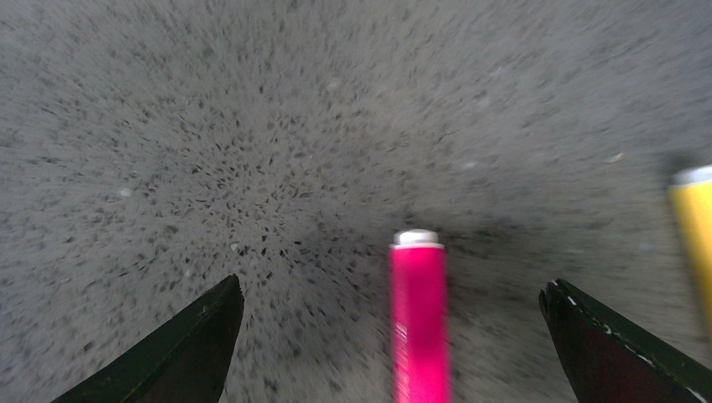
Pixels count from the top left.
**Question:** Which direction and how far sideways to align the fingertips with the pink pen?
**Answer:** Right 1.1 cm

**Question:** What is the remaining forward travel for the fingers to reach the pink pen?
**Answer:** 0.7 cm

